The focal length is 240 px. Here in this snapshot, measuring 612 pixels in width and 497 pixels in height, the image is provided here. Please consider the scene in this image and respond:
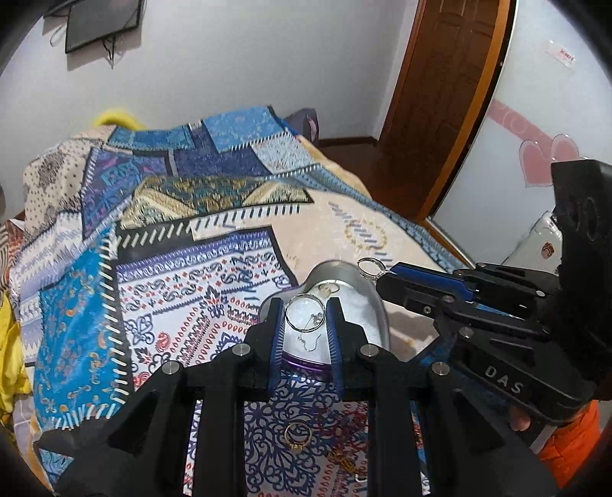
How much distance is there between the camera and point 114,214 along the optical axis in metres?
0.25

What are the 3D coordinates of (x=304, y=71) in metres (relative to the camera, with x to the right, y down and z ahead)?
(-0.015, -1.124, 1.202)

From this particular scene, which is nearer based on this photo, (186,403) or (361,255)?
(186,403)

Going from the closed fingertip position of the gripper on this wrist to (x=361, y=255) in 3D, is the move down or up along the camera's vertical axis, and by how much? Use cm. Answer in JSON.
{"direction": "up", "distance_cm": 2.5}

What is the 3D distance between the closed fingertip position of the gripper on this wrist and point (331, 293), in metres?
0.07

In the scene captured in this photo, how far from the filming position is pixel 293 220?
0.27m

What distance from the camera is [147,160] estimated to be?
0.43m

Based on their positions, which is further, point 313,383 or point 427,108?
point 427,108

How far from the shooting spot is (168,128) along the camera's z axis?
39.65 inches

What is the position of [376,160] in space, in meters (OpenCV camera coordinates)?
(0.604, -0.743, 1.866)

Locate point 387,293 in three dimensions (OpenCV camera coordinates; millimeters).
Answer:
(49, 28, 137)

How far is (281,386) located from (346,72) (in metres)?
1.84

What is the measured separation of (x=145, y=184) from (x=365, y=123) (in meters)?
2.04

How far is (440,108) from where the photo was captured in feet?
4.32

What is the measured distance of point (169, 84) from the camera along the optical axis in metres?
0.83

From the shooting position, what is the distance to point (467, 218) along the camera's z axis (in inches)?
38.47

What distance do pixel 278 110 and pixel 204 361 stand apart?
1531 millimetres

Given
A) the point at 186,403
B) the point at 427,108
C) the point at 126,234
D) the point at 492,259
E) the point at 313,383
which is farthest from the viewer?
the point at 427,108

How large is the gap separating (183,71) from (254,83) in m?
0.43

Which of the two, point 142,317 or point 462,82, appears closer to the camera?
point 142,317

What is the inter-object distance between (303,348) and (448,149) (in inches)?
70.98

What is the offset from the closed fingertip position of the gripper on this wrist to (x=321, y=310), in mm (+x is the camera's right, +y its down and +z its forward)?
(12, 16, 53)

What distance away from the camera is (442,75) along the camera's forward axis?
1.17 m

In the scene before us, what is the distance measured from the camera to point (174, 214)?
0.22 metres

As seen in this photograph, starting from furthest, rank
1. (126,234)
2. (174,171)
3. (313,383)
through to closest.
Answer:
1. (174,171)
2. (126,234)
3. (313,383)

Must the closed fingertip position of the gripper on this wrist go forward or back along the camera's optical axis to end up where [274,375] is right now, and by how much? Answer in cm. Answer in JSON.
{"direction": "back", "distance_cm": 5.7}

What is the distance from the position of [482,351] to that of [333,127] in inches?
75.42
